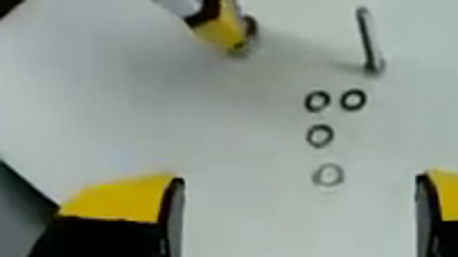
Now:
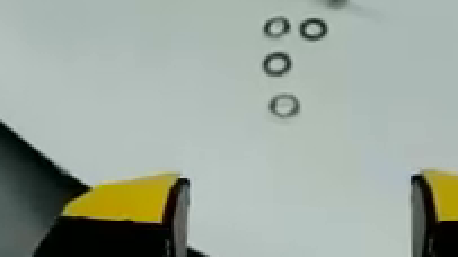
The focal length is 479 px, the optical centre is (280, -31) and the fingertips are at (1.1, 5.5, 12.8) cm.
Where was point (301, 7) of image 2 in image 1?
[340, 80]
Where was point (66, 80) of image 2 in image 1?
[114, 159]
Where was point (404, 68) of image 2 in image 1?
[444, 129]
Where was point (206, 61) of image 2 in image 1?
[251, 137]
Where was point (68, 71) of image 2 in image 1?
[116, 150]
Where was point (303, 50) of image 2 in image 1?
[344, 121]
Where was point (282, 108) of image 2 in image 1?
[327, 178]
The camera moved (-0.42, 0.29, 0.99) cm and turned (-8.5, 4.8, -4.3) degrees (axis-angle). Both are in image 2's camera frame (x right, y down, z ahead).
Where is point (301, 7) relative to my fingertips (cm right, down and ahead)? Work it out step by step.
Same point in image 1: (340, 80)
Lens distortion: small
Corrected for the turn = (340, 80) rotated by (8.5, -4.8, 4.3) degrees = (293, 9)
Disparity in x = 293 - 301 = -8 px, too small to triangulate
Estimated depth ~ 34.0 cm
Right of the camera = (x - centre x) * depth / focal length = (301 - 280) * 34.0 / 479 = 1.5 cm
Down from the camera = (y - centre y) * depth / focal length = (7 - (-31)) * 34.0 / 479 = 2.7 cm
Offset = (right, down, depth) - fingertips = (1.5, 2.7, 34.0) - (1.1, 5.5, 12.8) = (0.4, -2.8, 21.2) cm
Would the fingertips close on that exact spot? no
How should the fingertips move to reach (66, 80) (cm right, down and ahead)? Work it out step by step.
Same point in image 1: (114, 159)
Lens distortion: too large to triangulate
Estimated depth ~ 32.5 cm
Right of the camera ~ -15.9 cm
Down from the camera ~ 8.3 cm
Offset = (right, down, depth) - fingertips = (-15.9, 8.3, 32.5) - (1.1, 5.5, 12.8) = (-17.0, 2.8, 19.7) cm
Would the fingertips close on that exact spot? no
